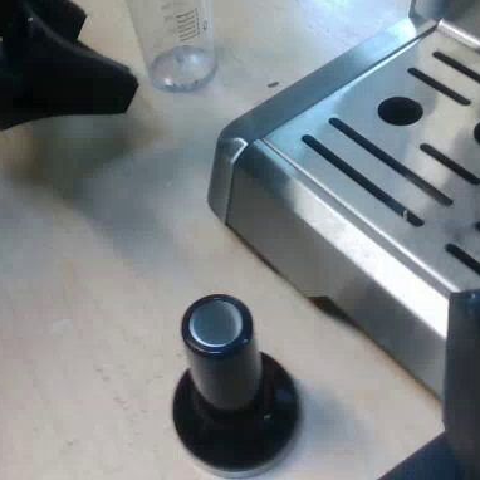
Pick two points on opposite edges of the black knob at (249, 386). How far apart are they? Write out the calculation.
Real span ≈ 4.6 cm
Endpoints: (177, 386), (293, 386)
Span in the image = 293 - 177 = 116 px
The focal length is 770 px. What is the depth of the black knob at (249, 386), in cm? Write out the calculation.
Distance = focal length × real span / span in the image = 770 × 4.6 / 116 = 30.5 cm
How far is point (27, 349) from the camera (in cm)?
34.1
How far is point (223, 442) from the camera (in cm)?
28.9
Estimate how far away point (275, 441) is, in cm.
28.9
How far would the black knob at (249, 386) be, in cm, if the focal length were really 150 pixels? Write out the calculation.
Distance = focal length × real span / span in the image = 150 × 4.6 / 116 = 5.9 cm
